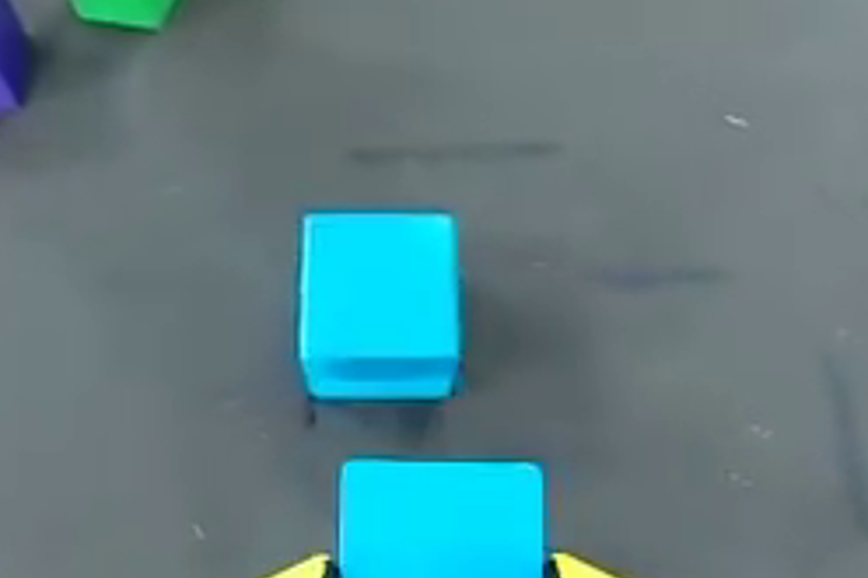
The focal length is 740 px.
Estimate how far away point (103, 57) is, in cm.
18.9
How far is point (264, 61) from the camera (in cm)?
19.3
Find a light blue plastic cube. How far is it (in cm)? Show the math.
Location: (439, 541)
Edge pixels: (337, 562), (544, 562)
Size in the image = 544 − 337 = 207 px
Real size ≈ 2.9 cm
Depth = focal length × real size ÷ size in the image = 740 × 2.9 ÷ 207 = 10.4 cm
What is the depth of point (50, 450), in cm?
14.9
